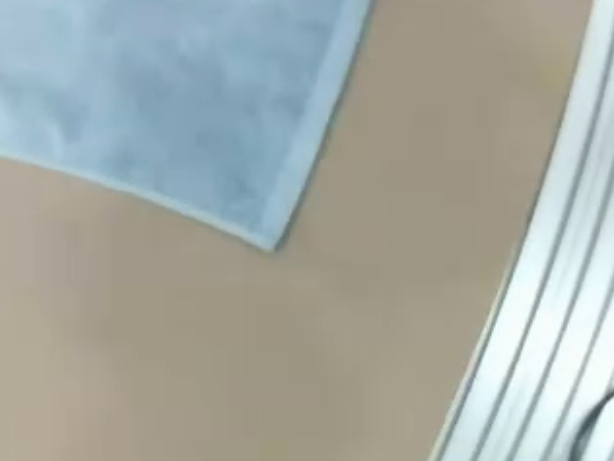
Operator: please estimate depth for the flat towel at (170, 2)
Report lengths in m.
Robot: The flat towel at (170, 2) sits 0.495 m from the camera.
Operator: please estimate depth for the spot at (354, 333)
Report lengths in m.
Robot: The spot at (354, 333) sits 0.471 m from the camera.
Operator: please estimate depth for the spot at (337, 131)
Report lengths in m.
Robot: The spot at (337, 131) sits 0.477 m from the camera.
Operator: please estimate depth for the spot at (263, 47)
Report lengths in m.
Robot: The spot at (263, 47) sits 0.484 m from the camera.
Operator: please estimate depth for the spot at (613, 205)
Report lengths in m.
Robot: The spot at (613, 205) sits 0.576 m from the camera.
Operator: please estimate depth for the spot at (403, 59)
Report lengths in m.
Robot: The spot at (403, 59) sits 0.471 m from the camera.
